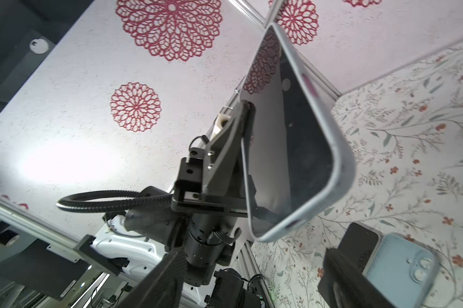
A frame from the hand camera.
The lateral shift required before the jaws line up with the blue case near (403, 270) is 22 cm right.
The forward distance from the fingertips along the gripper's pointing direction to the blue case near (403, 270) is 10 cm.
